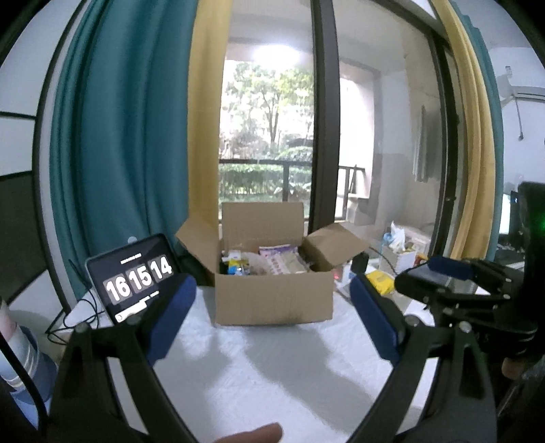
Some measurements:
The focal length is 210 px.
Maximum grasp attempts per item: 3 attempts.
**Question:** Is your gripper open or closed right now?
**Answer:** Your gripper is open, with its two dark jaws spread apart.

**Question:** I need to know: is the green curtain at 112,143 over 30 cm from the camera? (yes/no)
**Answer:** Yes

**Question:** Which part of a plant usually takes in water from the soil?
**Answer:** The roots usually take in water from the soil.

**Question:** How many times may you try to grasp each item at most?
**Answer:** You may try to grasp each item at most 3 times.

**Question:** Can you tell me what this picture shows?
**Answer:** An open cardboard box with items inside sits on a white table in front of a tall window with curtains, with a digital clock display to the left and black robot gripper parts in the foreground.

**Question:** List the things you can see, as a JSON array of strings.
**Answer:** ["cardboard box", "white table", "digital clock display", "curtains", "window", "trees", "railing", "black cables", "robot gripper"]

